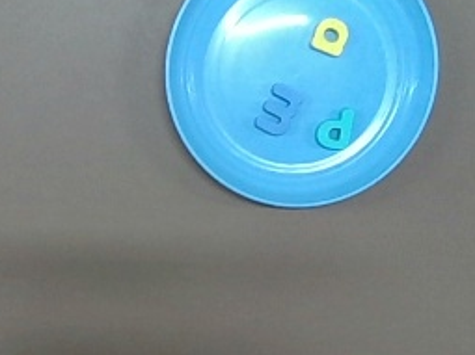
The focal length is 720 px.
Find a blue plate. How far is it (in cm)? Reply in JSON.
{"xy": [304, 45], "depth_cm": 53.2}
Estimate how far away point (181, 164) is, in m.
0.556
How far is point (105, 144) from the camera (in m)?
0.553
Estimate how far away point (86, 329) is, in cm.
57.8
